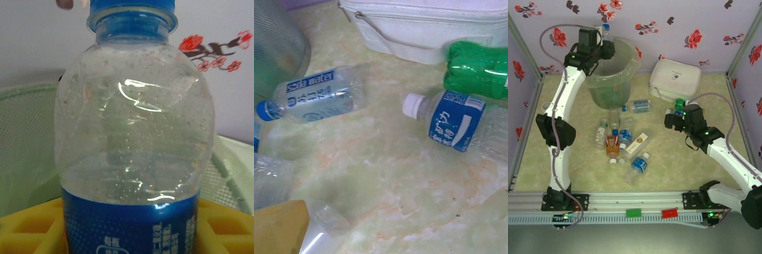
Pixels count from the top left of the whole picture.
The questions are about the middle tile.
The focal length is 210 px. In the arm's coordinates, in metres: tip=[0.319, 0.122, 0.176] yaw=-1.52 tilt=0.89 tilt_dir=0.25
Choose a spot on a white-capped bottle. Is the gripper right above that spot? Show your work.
White-capped bottle: pixel (463, 124)
Where the gripper would land: (444, 216)
Error right in the picture ≈ 0.033 m
Error up in the picture ≈ 0.084 m
Picture right, in the arm's axes = (cos(yaw), sin(yaw)) = (cos(-1.52), sin(-1.52)) = (0.051, -0.999)
Picture up, in the arm's axes = (-sin(yaw), cos(yaw)) = (0.999, 0.051)
Move = error right × picture right + error up × picture up = 0.033 × (0.051, -0.999) + 0.084 × (0.999, 0.051) = (0.086, -0.029) m
Target = tip + move = (0.319, 0.122) + (0.086, -0.029) = (0.405, 0.093) m
Distance to move = √(0.086² + (-0.029)²) = 0.091 m
Lined up (within 0.02 m)? 0.091 ≥ 0.02, so no
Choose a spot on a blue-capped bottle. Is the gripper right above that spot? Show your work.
Blue-capped bottle: pixel (315, 100)
Where the gripper would land: (444, 216)
Error right in the picture ≈ -0.153 m
Error up in the picture ≈ 0.146 m
Picture right, in the arm's axes = (cos(yaw), sin(yaw)) = (cos(-1.52), sin(-1.52)) = (0.051, -0.999)
Picture up, in the arm's axes = (-sin(yaw), cos(yaw)) = (0.999, 0.051)
Move = error right × picture right + error up × picture up = -0.153 × (0.051, -0.999) + 0.146 × (0.999, 0.051) = (0.138, 0.160) m
Target = tip + move = (0.319, 0.122) + (0.138, 0.160) = (0.457, 0.282) m
Distance to move = √(0.138² + 0.160²) = 0.211 m
Lined up (within 0.02 m)? 0.211 ≥ 0.02, so no
